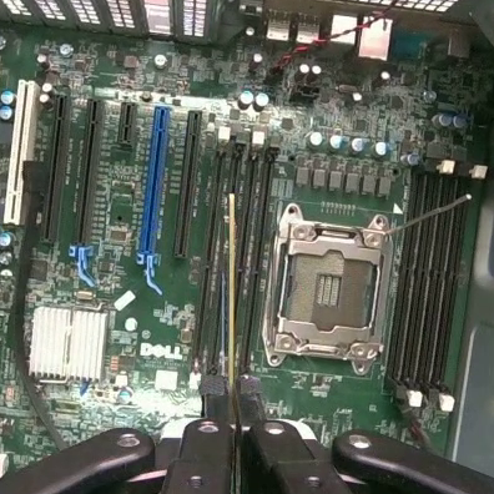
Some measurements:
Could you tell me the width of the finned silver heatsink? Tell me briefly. About 1.8 inches, judging by the image.
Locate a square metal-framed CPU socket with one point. [327, 292]
